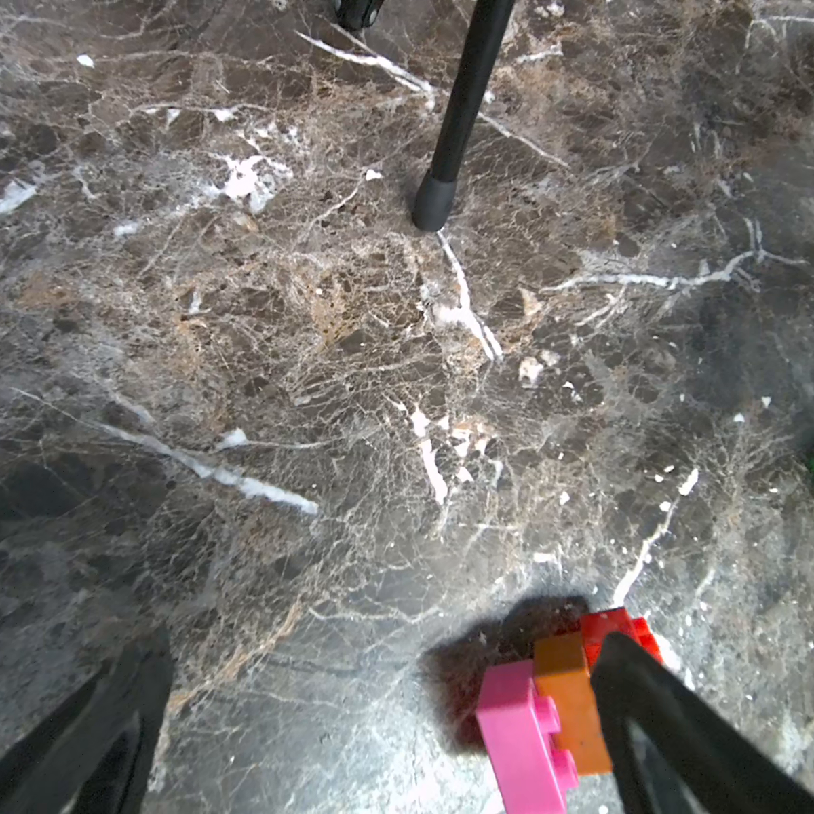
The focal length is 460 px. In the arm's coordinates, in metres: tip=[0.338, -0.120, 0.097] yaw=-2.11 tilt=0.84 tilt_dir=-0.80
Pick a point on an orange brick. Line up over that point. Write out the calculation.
Orange brick: at (562, 682)
Spot straight below the gripper: (311, 614)
Gap right in the image ≈ 0.084 m
Gap up in the image ≈ -0.021 m
Image right, in the arm's axes = (cos(yaw), sin(yaw)) = (cos(-2.11), sin(-2.11)) = (-0.513, -0.858)
Image up, in the arm's axes = (-sin(yaw), cos(yaw)) = (0.858, -0.513)
Move = gap right × image right + gap up × image up = 0.084 × (-0.513, -0.858) + (-0.021) × (0.858, -0.513) = (-0.061, -0.061) m
Goal = tip + move = (0.338, -0.120) + (-0.061, -0.061) = (0.277, -0.181) m
Length of the move = √((-0.061)² + (-0.061)²) = 0.086 m
Already lined up (within 0.02 m)? 0.086 ≥ 0.02, so no
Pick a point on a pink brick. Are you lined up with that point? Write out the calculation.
Pink brick: at (517, 716)
Spot straight below the gripper: (311, 614)
Gap right in the image ≈ 0.064 m
Gap up in the image ≈ -0.028 m
Image right, in the arm's axes = (cos(yaw), sin(yaw)) = (cos(-2.11), sin(-2.11)) = (-0.513, -0.858)
Image up, in the arm's axes = (-sin(yaw), cos(yaw)) = (0.858, -0.513)
Move = gap right × image right + gap up × image up = 0.064 × (-0.513, -0.858) + (-0.028) × (0.858, -0.513) = (-0.057, -0.041) m
Goal = tip + move = (0.338, -0.120) + (-0.057, -0.041) = (0.281, -0.161) m
Length of the move = √((-0.057)² + (-0.041)²) = 0.070 m
Lined up (within 0.02 m)? 0.070 ≥ 0.02, so no
